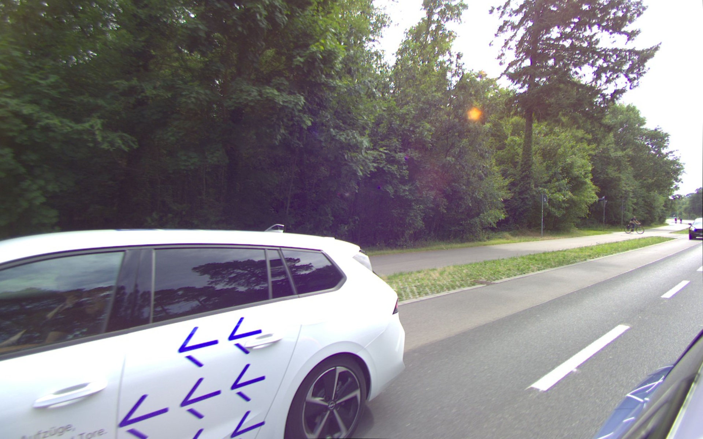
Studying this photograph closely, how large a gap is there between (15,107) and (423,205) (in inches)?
514

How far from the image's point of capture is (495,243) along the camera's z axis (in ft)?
62.0

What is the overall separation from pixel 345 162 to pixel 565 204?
79.3ft

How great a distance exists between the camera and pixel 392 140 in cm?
1490

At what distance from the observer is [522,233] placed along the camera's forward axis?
2704 cm

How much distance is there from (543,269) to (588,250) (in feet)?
25.1

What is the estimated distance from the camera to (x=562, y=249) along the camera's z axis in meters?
16.7

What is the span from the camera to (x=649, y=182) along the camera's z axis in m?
57.7

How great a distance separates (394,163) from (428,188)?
2292 mm

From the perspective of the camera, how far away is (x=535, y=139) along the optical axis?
3412 centimetres

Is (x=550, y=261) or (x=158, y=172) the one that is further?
(x=158, y=172)

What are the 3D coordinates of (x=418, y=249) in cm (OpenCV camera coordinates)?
(300, 138, 1515)

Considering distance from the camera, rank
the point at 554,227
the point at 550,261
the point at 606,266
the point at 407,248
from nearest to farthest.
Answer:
the point at 606,266
the point at 550,261
the point at 407,248
the point at 554,227

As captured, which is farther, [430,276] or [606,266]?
[606,266]

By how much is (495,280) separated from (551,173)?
24.0 m

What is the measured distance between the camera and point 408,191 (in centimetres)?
1549

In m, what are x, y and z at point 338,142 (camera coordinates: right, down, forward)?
(-0.32, -2.58, 13.31)

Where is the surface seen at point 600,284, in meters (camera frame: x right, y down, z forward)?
(5.90, 1.54, 8.46)

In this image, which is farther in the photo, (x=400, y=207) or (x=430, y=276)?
(x=400, y=207)

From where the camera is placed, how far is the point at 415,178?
16.5 meters

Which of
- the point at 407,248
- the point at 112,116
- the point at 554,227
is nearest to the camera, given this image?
the point at 112,116

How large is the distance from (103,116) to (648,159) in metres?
71.6

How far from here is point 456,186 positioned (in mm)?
18745
